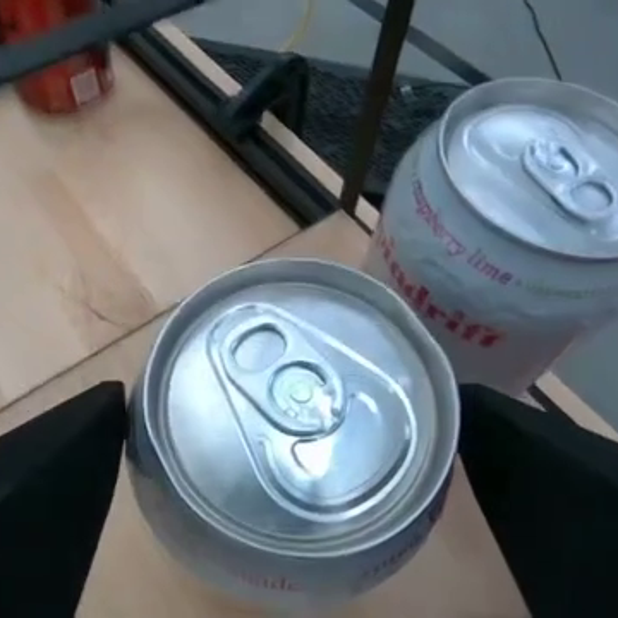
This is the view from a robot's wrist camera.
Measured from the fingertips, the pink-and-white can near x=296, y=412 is 18 millimeters away.
